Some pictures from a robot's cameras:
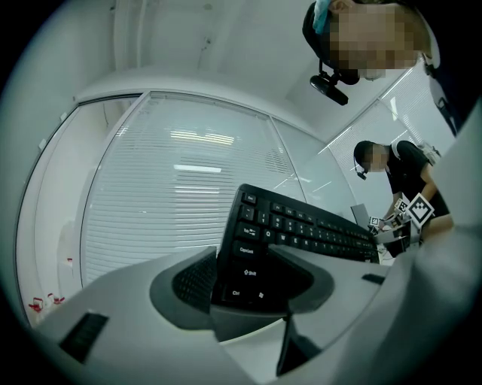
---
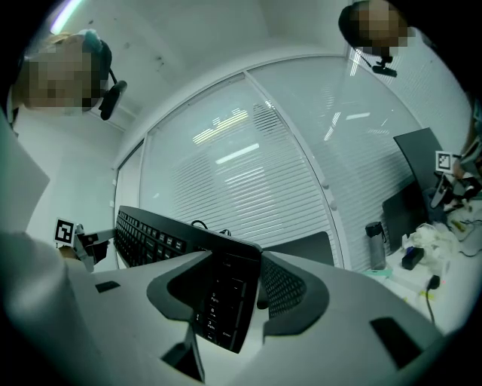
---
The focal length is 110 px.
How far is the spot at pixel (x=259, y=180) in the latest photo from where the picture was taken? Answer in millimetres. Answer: 505 millimetres.
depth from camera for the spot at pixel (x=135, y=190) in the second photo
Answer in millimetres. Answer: 943 millimetres.
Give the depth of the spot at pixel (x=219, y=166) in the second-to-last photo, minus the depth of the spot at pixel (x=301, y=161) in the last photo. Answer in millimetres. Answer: 134 millimetres.
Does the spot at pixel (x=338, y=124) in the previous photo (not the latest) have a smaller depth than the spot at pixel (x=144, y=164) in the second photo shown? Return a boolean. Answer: False
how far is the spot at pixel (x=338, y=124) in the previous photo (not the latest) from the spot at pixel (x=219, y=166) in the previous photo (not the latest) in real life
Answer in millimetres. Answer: 1938 millimetres.
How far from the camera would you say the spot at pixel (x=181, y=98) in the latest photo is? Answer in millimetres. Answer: 865 millimetres.
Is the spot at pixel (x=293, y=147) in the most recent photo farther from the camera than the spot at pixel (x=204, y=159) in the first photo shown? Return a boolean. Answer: False
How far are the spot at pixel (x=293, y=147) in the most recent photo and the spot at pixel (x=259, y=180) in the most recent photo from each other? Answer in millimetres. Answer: 225 millimetres.
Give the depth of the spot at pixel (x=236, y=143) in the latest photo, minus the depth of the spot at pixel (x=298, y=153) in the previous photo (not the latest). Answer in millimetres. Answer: -381 millimetres.
